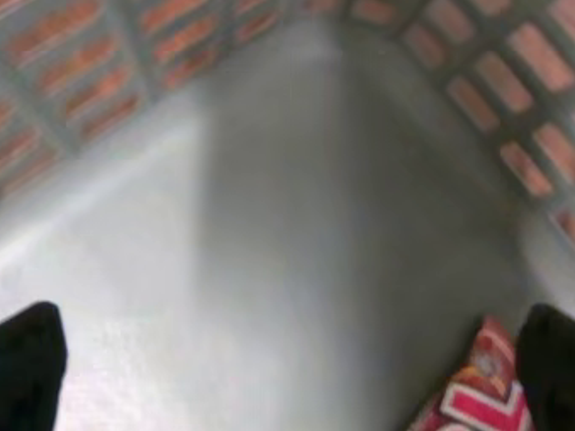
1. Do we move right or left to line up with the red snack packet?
Right
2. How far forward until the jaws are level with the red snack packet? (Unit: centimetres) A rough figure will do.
Roughly 8 cm
